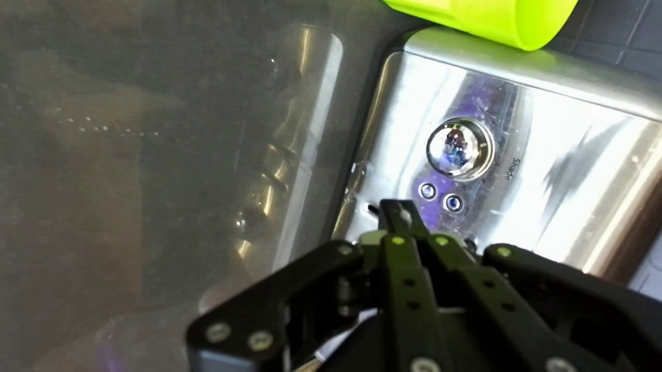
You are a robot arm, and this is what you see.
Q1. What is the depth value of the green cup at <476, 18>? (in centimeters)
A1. Approx. 21.2 centimeters

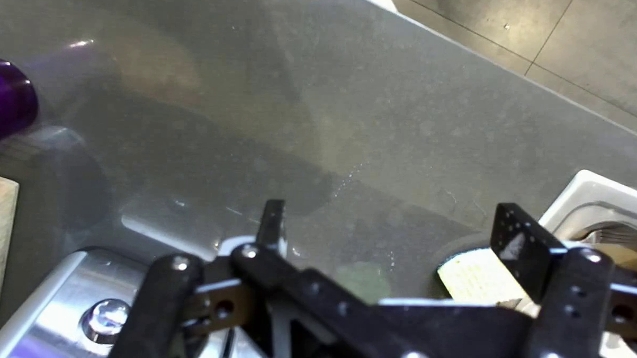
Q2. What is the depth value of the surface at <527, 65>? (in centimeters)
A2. Approx. 117.9 centimeters

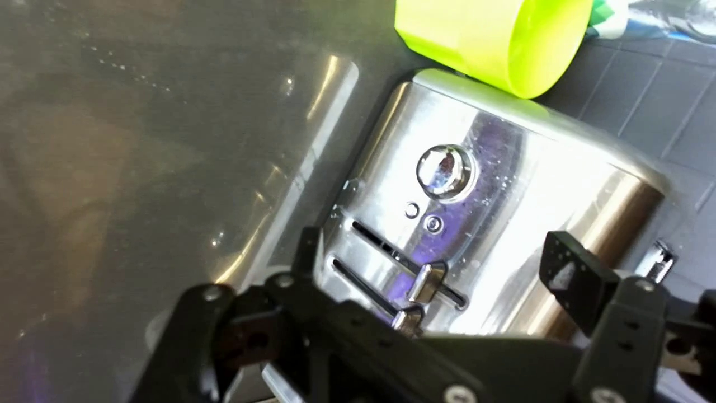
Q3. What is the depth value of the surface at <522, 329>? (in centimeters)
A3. Approx. 24.6 centimeters

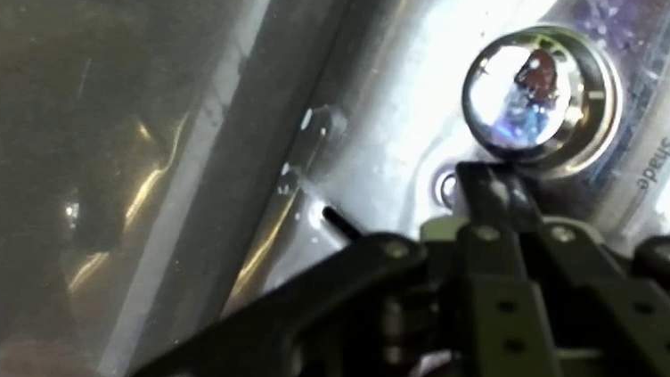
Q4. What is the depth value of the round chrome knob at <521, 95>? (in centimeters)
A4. Approx. 16.1 centimeters

